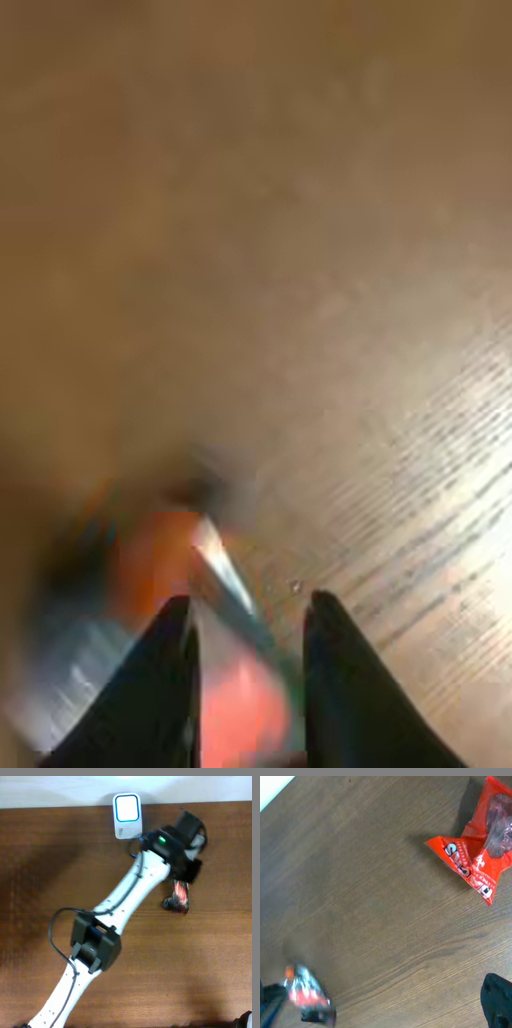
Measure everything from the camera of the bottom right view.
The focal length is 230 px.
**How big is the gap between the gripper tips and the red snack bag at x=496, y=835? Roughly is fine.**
276 millimeters

